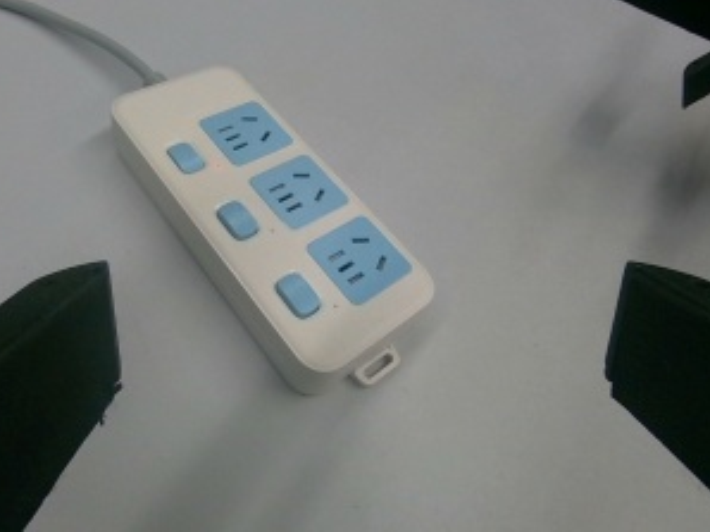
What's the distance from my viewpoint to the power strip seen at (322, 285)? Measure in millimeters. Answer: 208 millimeters
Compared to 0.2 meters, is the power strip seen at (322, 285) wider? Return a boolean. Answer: False
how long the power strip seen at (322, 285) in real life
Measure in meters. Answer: 0.175 meters
